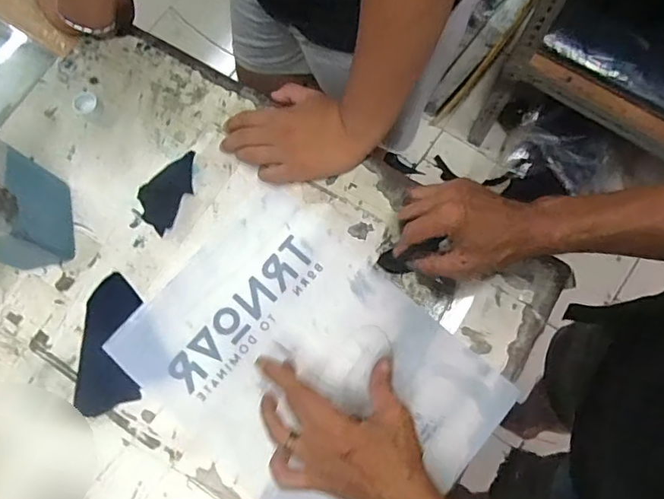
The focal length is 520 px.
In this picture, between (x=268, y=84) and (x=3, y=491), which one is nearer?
(x=3, y=491)

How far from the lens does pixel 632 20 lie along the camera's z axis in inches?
37.66

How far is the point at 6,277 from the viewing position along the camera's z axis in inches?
22.60

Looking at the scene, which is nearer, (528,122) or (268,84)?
(268,84)

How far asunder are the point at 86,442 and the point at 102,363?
7.7 centimetres

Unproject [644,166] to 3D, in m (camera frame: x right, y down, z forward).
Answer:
(0.741, -0.197, 1.234)

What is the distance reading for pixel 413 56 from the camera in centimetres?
45.5

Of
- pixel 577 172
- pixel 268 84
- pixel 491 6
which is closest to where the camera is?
pixel 268 84

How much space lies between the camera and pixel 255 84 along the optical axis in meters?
0.930

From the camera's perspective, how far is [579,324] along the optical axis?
64.5 centimetres

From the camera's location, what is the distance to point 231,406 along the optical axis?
52.8 centimetres

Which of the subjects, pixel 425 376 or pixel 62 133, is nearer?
pixel 425 376

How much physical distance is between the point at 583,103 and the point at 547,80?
3.36 inches

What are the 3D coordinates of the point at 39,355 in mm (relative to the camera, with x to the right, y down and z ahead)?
(-307, 111, 548)

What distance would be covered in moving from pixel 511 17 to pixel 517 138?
1.243 feet

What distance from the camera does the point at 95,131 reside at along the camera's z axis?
0.608 meters

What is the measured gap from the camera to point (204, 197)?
0.583 m

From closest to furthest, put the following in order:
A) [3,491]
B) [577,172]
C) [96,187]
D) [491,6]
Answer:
[3,491], [96,187], [491,6], [577,172]

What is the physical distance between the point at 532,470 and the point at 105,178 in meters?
0.643

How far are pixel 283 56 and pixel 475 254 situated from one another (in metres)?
0.524

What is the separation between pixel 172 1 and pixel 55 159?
3.441 feet

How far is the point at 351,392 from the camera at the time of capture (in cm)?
52.2

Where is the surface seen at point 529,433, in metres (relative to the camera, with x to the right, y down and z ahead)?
(0.457, 0.427, 1.209)
